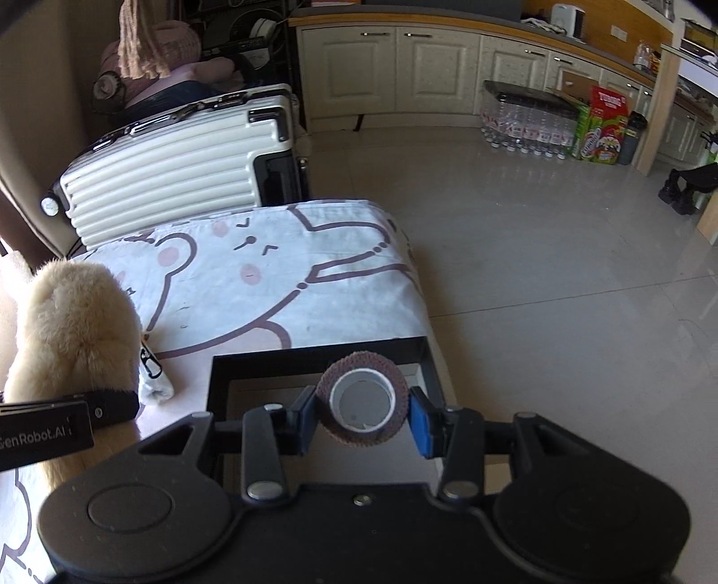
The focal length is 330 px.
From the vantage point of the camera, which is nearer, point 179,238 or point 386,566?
point 386,566

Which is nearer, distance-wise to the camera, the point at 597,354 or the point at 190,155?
the point at 190,155

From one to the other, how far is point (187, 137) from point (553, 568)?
0.593 m

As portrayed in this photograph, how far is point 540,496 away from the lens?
5.0cm

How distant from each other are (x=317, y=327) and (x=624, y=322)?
684 millimetres

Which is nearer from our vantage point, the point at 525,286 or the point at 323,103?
the point at 525,286

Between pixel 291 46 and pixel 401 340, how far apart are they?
1226mm

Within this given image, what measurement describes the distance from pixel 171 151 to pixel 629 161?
6.197 feet

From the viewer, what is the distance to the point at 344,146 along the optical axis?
1.133 metres

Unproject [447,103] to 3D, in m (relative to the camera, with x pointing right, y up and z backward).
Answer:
(0.344, 0.877, -1.187)

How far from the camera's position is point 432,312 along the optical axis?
62.7 centimetres

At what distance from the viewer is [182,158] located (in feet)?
1.471

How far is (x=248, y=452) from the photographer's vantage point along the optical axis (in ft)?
0.227

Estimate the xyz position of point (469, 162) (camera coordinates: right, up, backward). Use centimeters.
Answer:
(36.3, 52.1, -105.1)

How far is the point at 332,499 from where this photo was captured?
55 mm

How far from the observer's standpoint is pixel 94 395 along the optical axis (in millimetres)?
111

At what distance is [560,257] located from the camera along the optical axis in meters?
0.733

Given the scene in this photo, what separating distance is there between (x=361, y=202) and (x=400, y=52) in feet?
3.086

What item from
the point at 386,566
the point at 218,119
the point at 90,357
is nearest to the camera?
the point at 386,566

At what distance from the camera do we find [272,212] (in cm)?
52.8

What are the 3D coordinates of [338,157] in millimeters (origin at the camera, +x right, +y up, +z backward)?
(-95, 539, -1078)

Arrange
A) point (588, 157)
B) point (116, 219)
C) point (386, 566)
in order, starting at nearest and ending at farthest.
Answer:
point (386, 566)
point (116, 219)
point (588, 157)

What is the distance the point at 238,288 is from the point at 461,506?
1.417 feet
